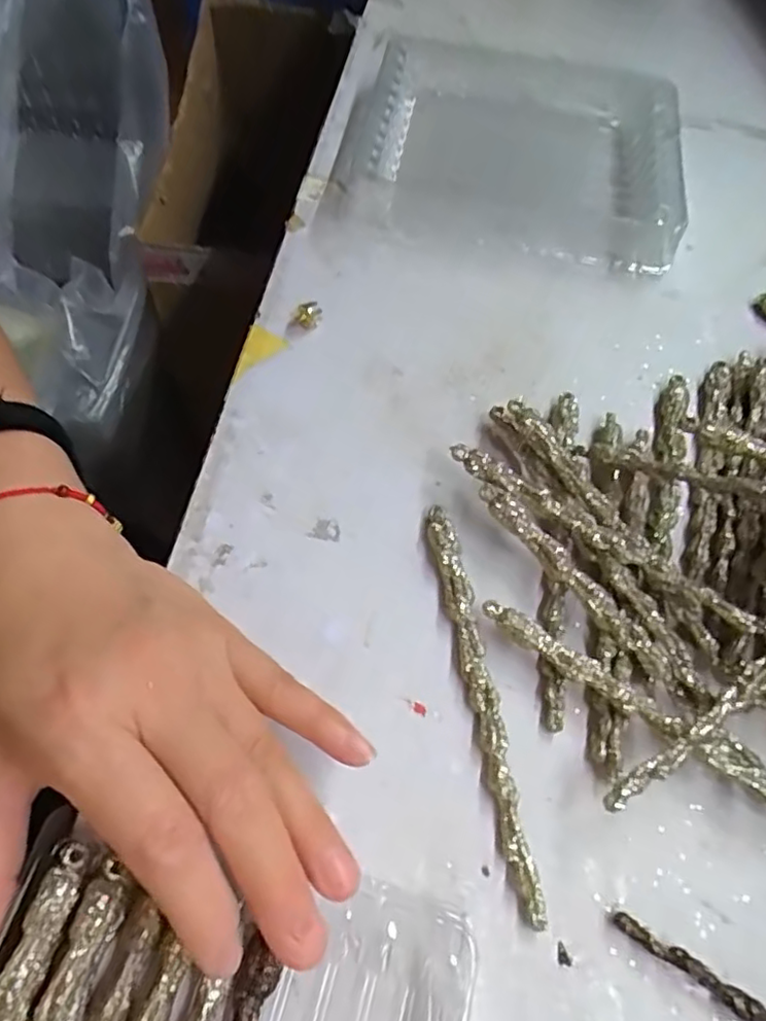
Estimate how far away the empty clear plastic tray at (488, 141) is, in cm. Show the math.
Opposite edges: (342, 139), (686, 200)
Actual size ≈ 21.5 cm
Size in the image = √((686 − 342)² + (200 − 139)²) = 349 px
Focal length ≈ 650 px
Depth = focal length × actual size / size in the image = 650 × 21.5 / 349 = 40.0 cm
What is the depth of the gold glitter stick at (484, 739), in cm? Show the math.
Opposite edges: (434, 507), (535, 929)
Actual size ≈ 16.6 cm
Size in the image = √((535 − 434)² + (929 − 507)²) = 434 px
Depth = focal length × actual size / size in the image = 650 × 16.6 / 434 = 24.9 cm
